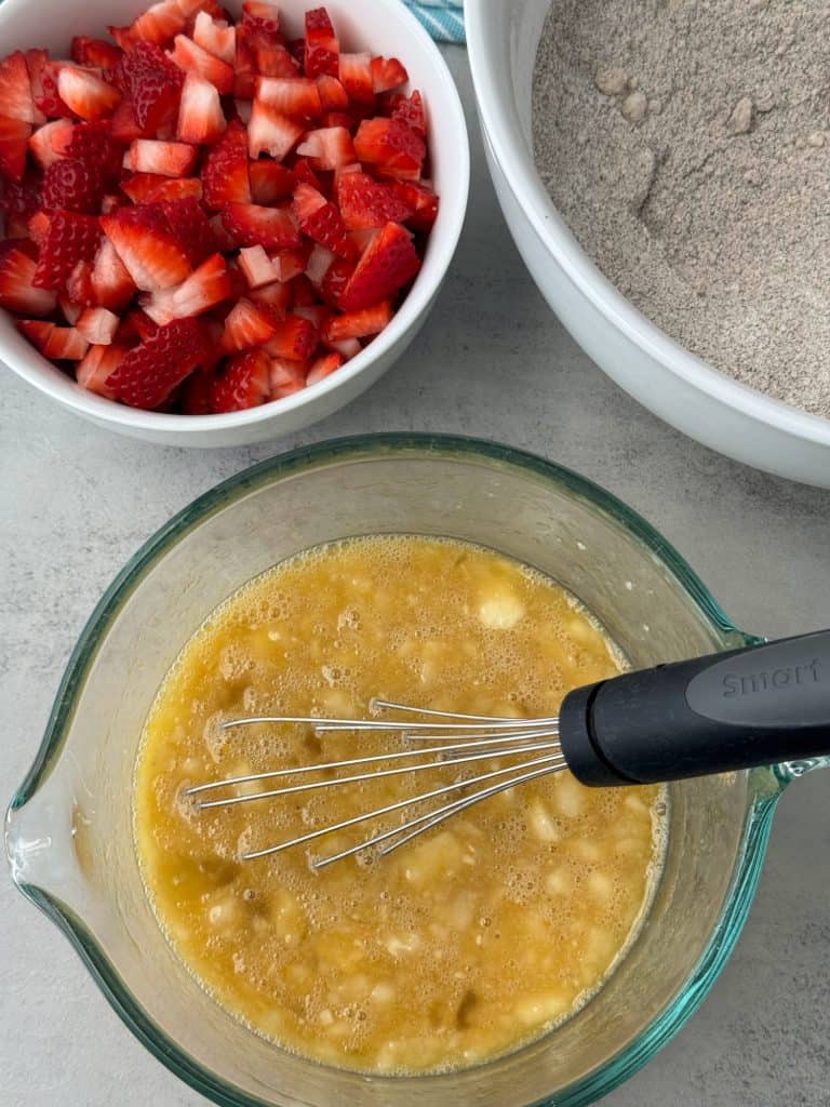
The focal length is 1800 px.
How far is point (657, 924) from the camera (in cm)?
50.2
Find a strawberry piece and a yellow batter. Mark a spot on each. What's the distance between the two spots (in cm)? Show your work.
Strawberry piece: at (159, 364), depth: about 50.4 cm
Yellow batter: at (427, 899), depth: about 49.5 cm
Offset in the image plane: about 16.6 cm
Depth offset = 50.4 - 49.5 = 0.9 cm
Distance = sqrt(offset in the image plane^2 + depth offset^2) = sqrt(16.6^2 + 0.9^2) = 16.6 cm
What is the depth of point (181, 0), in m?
0.52
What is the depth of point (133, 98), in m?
0.51
